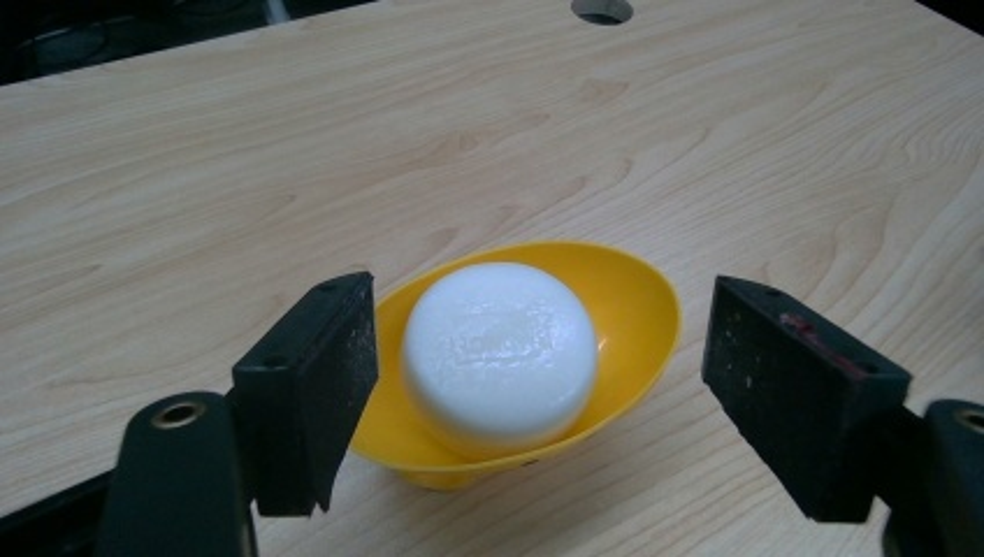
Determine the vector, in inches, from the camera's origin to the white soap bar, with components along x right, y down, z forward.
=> [0.1, 0.8, 6.3]
